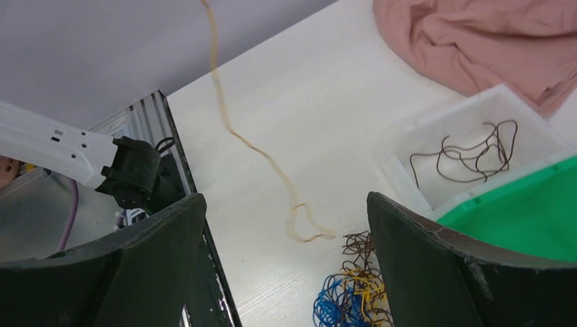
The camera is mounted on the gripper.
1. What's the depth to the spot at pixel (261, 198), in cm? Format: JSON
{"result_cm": 48.1}
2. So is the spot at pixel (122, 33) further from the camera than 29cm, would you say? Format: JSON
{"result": true}
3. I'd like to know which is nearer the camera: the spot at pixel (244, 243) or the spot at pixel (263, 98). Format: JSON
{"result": "spot at pixel (244, 243)"}
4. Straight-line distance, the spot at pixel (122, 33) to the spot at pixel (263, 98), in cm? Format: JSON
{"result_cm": 31.1}
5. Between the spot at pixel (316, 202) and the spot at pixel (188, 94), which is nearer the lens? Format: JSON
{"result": "spot at pixel (316, 202)"}
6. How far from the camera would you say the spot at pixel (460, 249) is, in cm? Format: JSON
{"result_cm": 7.5}
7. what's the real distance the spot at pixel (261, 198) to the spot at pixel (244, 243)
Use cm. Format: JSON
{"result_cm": 7.6}
